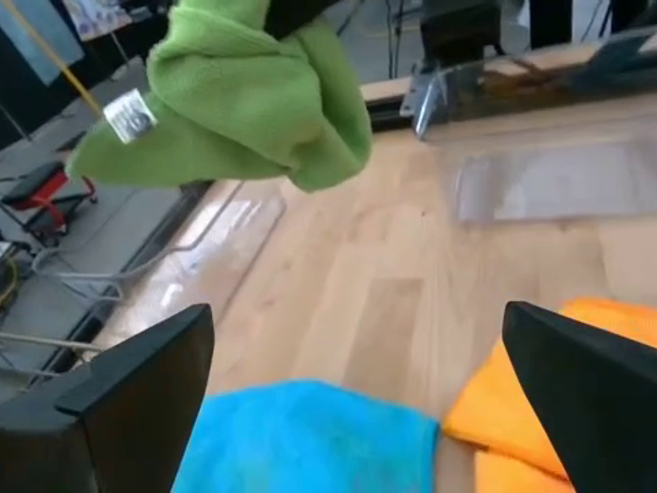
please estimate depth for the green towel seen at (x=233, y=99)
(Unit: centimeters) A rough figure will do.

Roughly 22cm.

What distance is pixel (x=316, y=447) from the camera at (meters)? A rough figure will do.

I'd say 0.27m.

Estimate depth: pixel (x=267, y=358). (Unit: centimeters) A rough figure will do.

39cm, roughly.

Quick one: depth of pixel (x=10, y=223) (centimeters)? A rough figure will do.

The camera is 302cm from pixel (x=10, y=223).

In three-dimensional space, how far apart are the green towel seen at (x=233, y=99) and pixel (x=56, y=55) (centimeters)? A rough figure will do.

Somewhere around 658cm.

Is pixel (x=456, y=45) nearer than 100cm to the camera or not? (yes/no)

Yes.

